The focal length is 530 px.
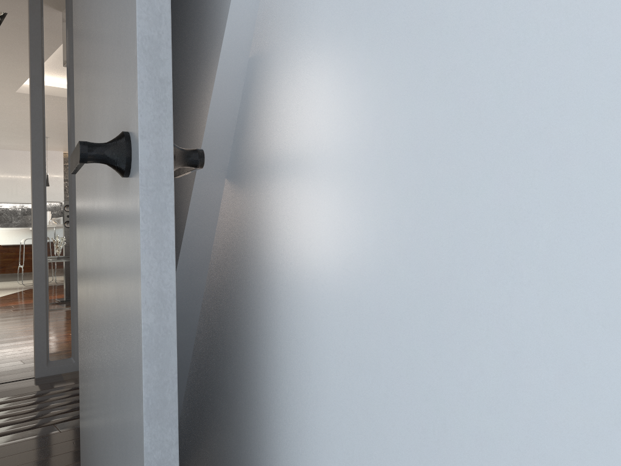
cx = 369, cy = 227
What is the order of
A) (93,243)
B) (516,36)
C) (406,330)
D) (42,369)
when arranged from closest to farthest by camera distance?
(516,36) < (406,330) < (93,243) < (42,369)

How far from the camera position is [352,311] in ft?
1.86

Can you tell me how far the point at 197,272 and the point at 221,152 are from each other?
0.26 metres

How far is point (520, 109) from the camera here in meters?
0.37

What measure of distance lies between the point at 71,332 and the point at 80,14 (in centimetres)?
270

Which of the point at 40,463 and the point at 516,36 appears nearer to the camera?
the point at 516,36

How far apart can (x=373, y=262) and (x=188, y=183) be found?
516 mm

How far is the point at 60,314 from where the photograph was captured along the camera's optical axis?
3314mm

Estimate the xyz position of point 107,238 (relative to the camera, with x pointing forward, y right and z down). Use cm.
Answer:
(90, -44, 2)

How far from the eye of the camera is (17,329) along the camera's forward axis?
489 centimetres

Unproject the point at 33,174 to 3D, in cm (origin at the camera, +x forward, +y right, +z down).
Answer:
(321, -202, -32)

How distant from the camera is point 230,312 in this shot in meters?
0.92

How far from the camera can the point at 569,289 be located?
1.11 ft

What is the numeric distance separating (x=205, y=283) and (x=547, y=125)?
0.84 metres

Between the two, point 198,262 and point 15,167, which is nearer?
point 198,262

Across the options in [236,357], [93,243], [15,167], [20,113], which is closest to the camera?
[236,357]

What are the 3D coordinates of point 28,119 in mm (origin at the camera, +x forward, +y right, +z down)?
(7560, -4830, -1536)

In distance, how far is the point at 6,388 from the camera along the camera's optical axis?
3.01 metres

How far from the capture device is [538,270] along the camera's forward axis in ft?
1.18

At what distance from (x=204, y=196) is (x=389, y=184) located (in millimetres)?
518

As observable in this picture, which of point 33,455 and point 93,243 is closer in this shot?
point 93,243

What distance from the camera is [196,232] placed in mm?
960

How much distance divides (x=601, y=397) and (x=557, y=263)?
84 mm
